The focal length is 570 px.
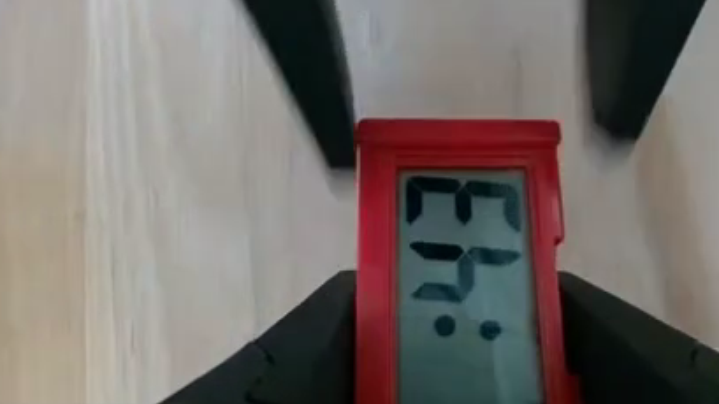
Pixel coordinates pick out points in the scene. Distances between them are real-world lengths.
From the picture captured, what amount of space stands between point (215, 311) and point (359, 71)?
69 millimetres

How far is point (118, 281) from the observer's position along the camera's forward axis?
149 mm

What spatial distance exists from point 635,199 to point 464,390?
0.07m

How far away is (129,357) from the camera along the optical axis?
0.14m

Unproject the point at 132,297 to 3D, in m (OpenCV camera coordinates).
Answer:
(-0.057, 0.024, 0.147)

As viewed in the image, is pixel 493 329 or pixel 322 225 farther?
pixel 322 225

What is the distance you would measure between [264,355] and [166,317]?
80 millimetres

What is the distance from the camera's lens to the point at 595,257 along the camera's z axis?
0.400 ft

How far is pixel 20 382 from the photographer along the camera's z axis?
0.15m

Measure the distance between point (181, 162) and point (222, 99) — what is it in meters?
0.02

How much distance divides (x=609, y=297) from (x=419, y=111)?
0.07 meters

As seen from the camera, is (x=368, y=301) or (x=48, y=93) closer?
(x=368, y=301)

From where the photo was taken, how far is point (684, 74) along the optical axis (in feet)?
0.41

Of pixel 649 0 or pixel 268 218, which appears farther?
pixel 268 218

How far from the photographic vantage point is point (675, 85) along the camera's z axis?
124 mm

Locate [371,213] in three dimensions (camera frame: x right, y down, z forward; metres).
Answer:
(0.002, 0.002, 0.090)

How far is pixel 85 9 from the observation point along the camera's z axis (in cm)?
16.8

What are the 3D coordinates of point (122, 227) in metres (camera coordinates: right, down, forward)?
(-0.061, 0.007, 0.152)

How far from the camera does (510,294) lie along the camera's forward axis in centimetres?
8.5

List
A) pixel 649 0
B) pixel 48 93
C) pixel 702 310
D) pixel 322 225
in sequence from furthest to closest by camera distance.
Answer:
pixel 48 93 → pixel 322 225 → pixel 702 310 → pixel 649 0

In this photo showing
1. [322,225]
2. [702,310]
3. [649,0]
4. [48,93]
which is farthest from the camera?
[48,93]

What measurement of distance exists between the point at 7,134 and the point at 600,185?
0.16m

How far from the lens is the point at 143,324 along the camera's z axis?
0.477ft
